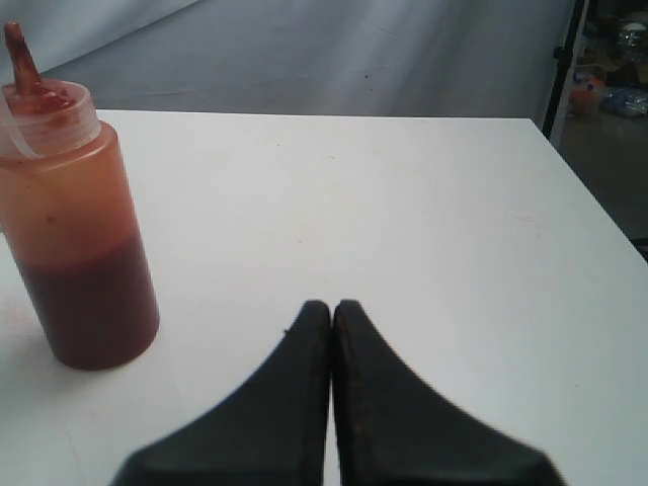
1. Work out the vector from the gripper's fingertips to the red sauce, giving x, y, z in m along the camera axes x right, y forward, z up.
(-0.145, 0.191, -0.017)
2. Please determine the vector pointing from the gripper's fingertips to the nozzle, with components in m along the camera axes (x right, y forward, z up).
(-0.151, 0.124, 0.119)
